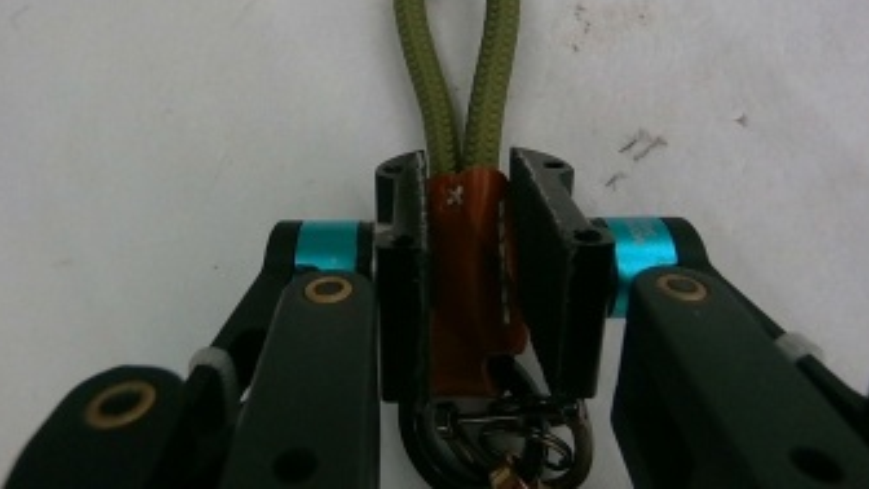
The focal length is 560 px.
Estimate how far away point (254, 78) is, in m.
0.138
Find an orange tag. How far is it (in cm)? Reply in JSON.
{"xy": [477, 327], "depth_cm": 8.9}
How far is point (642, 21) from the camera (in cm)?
12.7
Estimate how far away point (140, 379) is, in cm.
5.6
